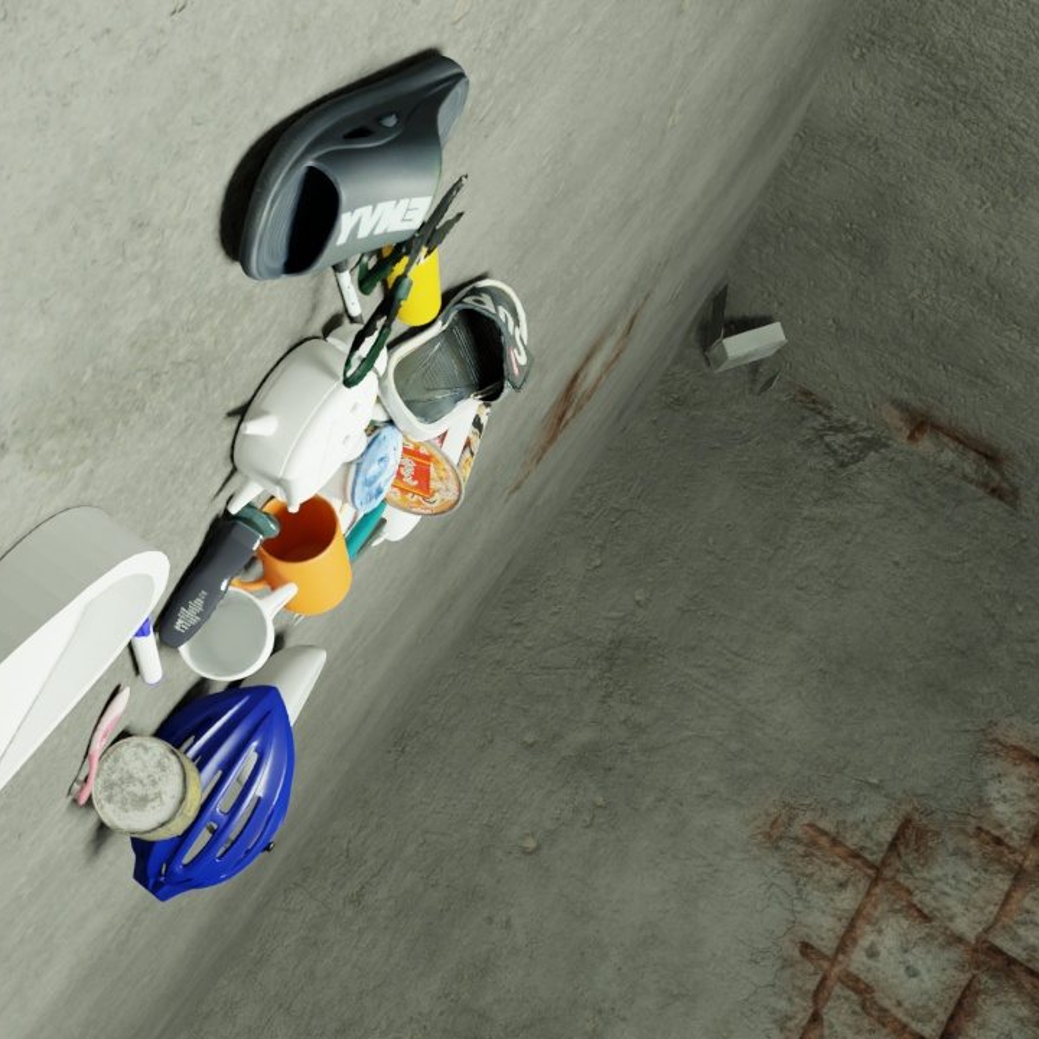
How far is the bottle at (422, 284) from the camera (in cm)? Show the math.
Edge pixels: (427, 253), (426, 324)
Physical size across the line of sight ≈ 5.7 cm
Apparent size = √((427 − 426)² + (324 − 253)²) = 71 px
Focal length ≈ 1320 px
Distance = focal length × physical size ÷ apparent size = 1320 × 5.7 ÷ 71 = 106.0 cm
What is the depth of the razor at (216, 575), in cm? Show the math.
Edge pixels: (261, 510), (158, 639)
Physical size across the line of sight ≈ 13.8 cm
Apparent size = √((261 − 158)² + (639 − 510)²) = 165 px
Distance = focal length × physical size ÷ apparent size = 1320 × 13.8 ÷ 165 = 110.4 cm
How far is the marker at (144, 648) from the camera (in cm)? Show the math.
Edge pixels: (141, 623), (157, 685)
Physical size across the line of sight ≈ 5.2 cm
Apparent size = √((157 − 141)² + (685 − 623)²) = 64 px
Distance = focal length × physical size ÷ apparent size = 1320 × 5.2 ÷ 64 = 107.2 cm
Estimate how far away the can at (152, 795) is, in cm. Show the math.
Edge pixels: (90, 786), (201, 786)
Physical size across the line of sight ≈ 10.3 cm
Apparent size = 201 − 90 = 111 px
Distance = focal length × physical size ÷ apparent size = 1320 × 10.3 ÷ 111 = 122.5 cm
